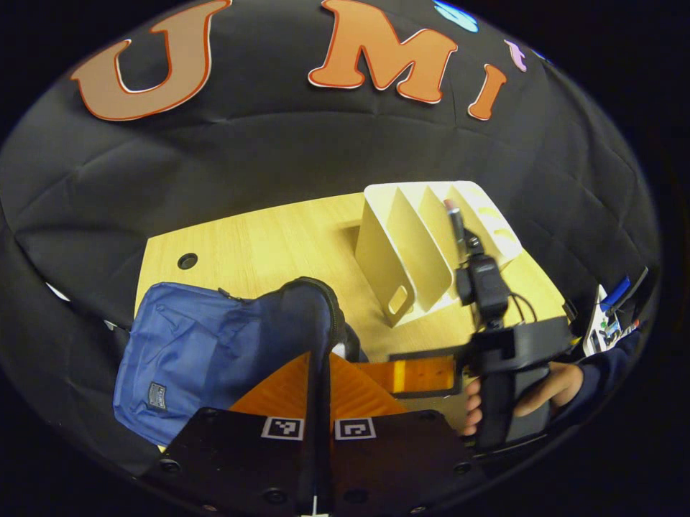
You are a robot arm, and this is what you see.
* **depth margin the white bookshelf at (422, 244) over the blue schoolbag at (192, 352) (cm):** 18.7
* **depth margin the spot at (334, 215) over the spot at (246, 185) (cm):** 15.3
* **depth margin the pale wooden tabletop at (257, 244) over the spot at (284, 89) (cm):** 24.0
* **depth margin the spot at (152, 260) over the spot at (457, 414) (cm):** 14.7
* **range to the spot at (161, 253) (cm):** 48.9
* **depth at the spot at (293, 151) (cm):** 49.5
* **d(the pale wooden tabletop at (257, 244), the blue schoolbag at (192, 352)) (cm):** 36.4
